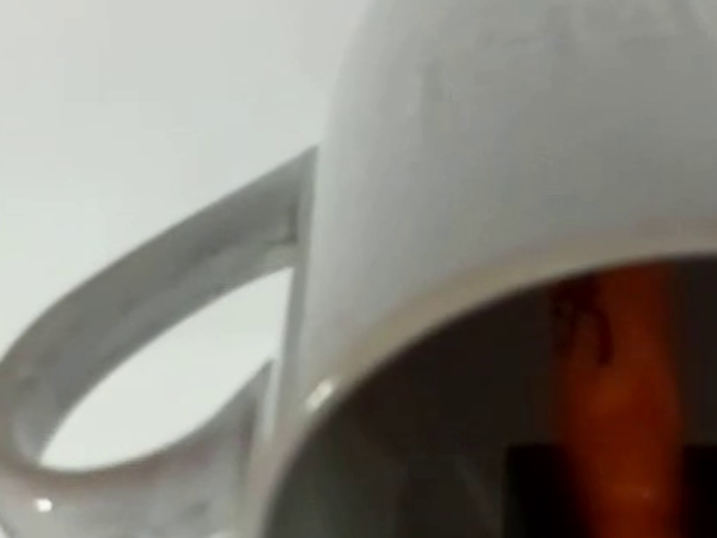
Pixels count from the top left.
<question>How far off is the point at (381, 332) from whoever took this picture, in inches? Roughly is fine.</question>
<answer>About 4 inches from the camera.</answer>
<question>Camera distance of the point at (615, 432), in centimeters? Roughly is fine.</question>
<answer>16 centimeters or so.</answer>
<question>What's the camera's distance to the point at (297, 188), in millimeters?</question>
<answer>188 millimeters.</answer>
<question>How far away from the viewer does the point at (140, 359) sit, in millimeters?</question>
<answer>258 millimeters, roughly.</answer>
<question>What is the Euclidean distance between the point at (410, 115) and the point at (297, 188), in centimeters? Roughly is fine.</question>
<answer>Close to 4 centimeters.</answer>
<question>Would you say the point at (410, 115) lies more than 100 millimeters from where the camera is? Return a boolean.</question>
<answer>True</answer>
